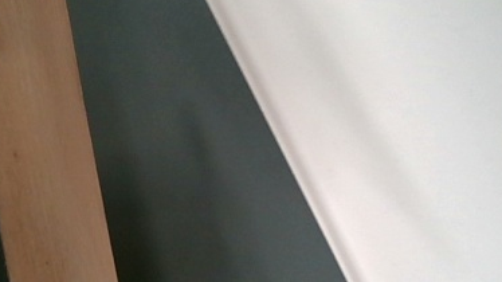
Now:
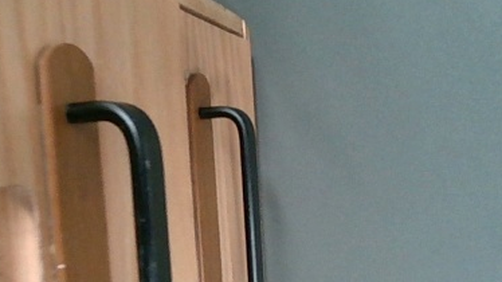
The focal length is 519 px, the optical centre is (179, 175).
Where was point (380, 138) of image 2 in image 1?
hidden
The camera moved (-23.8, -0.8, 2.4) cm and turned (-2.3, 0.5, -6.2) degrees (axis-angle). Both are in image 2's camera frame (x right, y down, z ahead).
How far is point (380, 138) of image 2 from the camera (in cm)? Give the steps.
Match in image 1: hidden, so can't triangulate
Depth ≈ 39.5 cm
